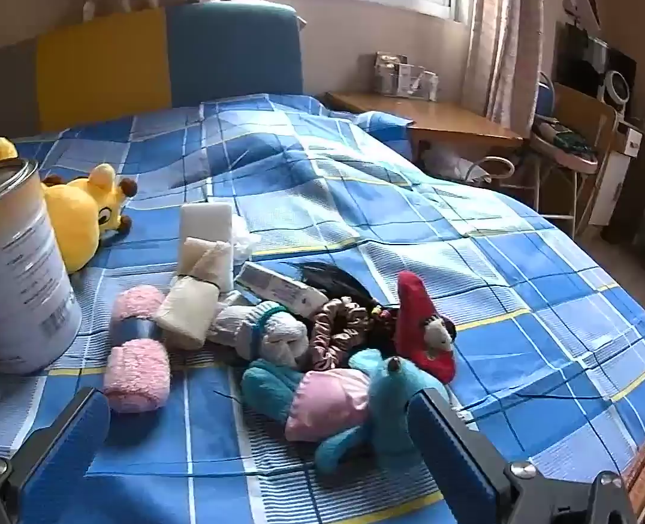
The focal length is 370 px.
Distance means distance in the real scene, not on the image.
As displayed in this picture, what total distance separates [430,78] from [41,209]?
4.868ft

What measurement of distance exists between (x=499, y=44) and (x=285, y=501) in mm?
1654

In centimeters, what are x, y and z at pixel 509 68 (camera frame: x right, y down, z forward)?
(82.8, -81.4, 126.7)

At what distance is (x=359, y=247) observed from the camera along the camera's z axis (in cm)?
45.4

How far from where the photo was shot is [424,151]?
1.097 metres

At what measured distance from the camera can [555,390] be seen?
29.2 centimetres

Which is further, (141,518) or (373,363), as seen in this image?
(373,363)

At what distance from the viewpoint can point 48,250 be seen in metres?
0.243

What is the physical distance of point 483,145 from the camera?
1062 mm

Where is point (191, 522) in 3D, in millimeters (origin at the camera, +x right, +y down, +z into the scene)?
(-74, 161, 175)

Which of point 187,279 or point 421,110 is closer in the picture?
point 187,279

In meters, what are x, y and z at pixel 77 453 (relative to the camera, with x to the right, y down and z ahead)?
(-0.065, 0.053, 0.074)

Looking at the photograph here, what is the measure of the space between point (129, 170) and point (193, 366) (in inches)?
19.74

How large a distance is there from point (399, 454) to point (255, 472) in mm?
96

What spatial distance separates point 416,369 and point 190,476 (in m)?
0.164

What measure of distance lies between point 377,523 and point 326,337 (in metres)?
0.153

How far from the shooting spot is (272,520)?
18.6 centimetres

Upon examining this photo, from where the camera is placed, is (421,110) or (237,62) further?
(421,110)

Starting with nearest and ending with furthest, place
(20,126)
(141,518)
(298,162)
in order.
(141,518)
(298,162)
(20,126)

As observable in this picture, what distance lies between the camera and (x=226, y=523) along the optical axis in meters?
0.180

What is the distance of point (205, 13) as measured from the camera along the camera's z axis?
2.663 ft

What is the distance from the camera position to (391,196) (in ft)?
1.905

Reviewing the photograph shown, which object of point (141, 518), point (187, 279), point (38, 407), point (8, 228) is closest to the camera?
point (141, 518)
